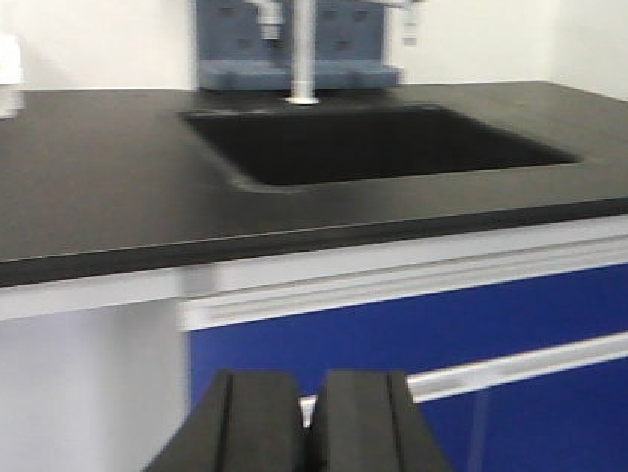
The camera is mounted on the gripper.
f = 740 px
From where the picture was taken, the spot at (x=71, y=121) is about 112.2 centimetres away.
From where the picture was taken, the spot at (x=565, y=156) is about 111.7 centimetres away.
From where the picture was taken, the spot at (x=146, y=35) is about 135.1 centimetres away.
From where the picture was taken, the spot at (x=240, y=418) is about 10.5 centimetres away.
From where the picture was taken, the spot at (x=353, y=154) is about 132.1 centimetres away.
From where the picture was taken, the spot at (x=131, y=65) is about 135.8 centimetres away.
